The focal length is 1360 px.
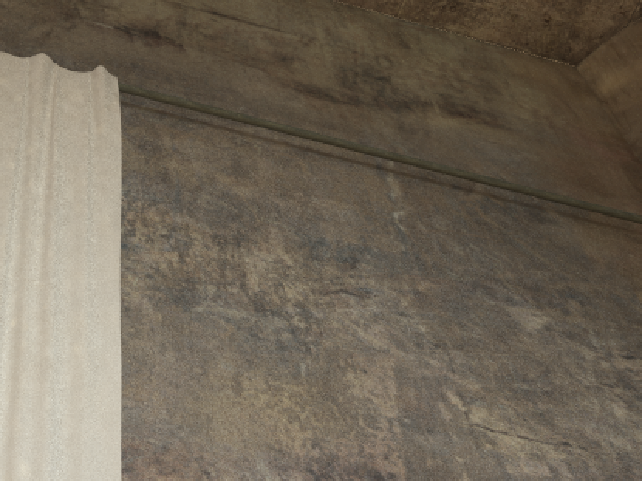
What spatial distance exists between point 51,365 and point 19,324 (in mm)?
303

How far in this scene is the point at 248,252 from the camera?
7.09 m

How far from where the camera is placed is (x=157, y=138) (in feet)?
25.8

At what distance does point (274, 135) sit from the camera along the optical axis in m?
8.45

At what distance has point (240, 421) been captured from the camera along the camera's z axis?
583 cm

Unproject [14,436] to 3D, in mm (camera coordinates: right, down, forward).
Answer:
(-1141, 734, 4966)

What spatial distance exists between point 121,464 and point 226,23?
5.09 metres

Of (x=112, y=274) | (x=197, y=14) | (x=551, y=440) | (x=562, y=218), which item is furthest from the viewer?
(x=197, y=14)

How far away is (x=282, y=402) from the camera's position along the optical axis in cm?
606

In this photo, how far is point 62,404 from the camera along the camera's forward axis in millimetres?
5259

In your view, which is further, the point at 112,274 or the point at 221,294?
the point at 221,294

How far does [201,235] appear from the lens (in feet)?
23.2

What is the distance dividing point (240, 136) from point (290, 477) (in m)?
3.10

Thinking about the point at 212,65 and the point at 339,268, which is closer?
the point at 339,268

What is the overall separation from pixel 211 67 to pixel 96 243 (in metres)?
2.89

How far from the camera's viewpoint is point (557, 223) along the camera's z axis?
8.77 meters

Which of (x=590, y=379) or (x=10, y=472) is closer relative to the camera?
(x=10, y=472)

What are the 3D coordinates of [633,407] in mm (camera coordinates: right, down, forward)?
(1574, 855, 7126)

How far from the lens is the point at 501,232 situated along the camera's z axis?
8.37 meters

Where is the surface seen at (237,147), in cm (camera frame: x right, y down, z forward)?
(-50, -55, 811)

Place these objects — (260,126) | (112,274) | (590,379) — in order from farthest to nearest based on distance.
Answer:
(260,126)
(590,379)
(112,274)

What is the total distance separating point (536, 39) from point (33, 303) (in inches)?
263

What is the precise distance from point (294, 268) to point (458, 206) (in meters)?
1.70
